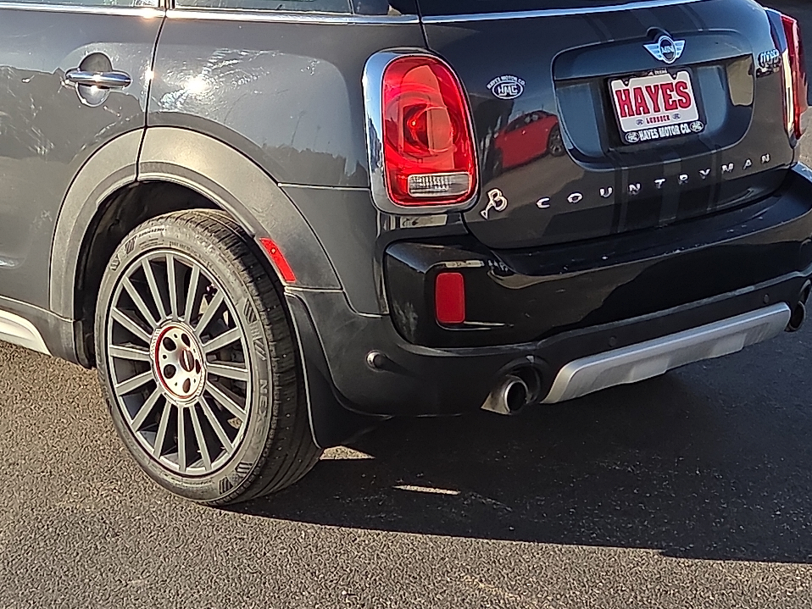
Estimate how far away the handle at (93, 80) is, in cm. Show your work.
Endpoints: (64, 78), (131, 80)
Physical size ~ 15.9 cm
Size in the image = sqrt((131 - 64)**2 + (80 - 78)**2) = 67 px
Focal length ~ 1880 px
Depth = focal length * physical size / size in the image = 1880 * 15.9 / 67 = 446.1 cm
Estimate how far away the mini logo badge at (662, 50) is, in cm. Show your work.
Endpoints: (646, 43), (680, 57)
Physical size ~ 8.4 cm
Size in the image = sqrt((680 - 646)**2 + (57 - 43)**2) = 37 px
Depth = focal length * physical size / size in the image = 1880 * 8.4 / 37 = 426.8 cm
